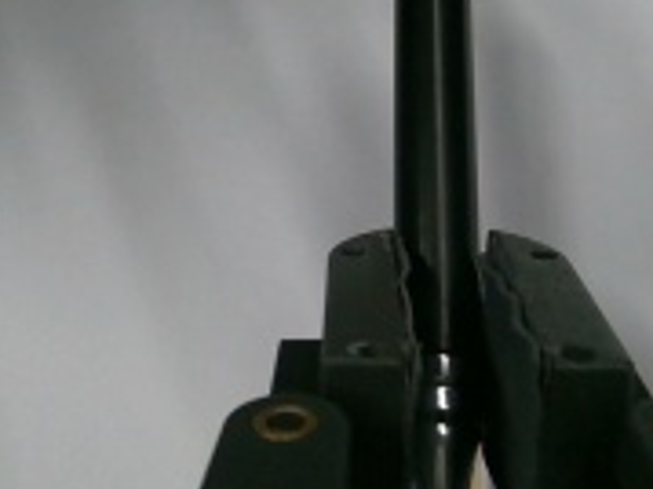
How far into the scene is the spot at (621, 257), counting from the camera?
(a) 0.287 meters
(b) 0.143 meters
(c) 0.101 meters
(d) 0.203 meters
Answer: (b)
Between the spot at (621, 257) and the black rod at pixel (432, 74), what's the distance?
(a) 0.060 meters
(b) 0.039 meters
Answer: (a)
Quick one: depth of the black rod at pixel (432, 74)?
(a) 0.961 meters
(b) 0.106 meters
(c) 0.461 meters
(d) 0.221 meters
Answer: (b)
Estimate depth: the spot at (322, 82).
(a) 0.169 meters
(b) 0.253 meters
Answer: (a)
